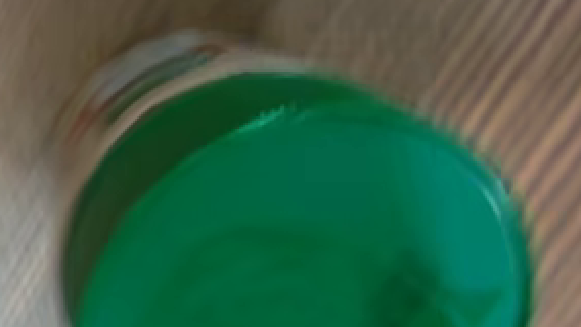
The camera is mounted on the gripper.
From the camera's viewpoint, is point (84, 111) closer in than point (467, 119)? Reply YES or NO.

YES

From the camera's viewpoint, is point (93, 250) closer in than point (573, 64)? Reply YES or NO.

YES

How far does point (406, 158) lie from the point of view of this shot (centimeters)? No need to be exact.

9

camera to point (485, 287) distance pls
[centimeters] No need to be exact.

10

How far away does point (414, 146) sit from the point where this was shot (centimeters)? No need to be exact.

9

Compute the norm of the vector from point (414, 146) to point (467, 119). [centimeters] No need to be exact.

10

